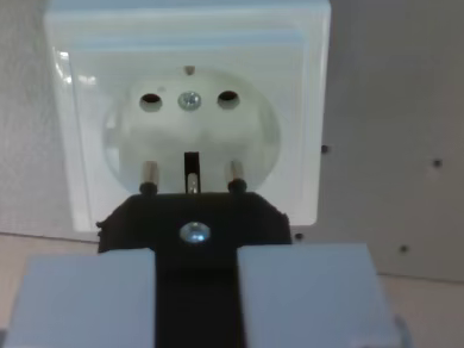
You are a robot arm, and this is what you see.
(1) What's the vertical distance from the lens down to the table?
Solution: Roughly 179 mm.
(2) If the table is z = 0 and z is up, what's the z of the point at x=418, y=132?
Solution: Roughly 0 mm.
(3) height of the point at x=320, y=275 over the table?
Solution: Roughly 106 mm.
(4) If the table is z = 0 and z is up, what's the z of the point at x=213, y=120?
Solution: Roughly 33 mm.
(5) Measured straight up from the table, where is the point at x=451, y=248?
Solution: Roughly 0 mm.
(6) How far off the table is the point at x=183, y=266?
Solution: Roughly 101 mm.
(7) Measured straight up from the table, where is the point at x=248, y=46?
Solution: Roughly 46 mm.
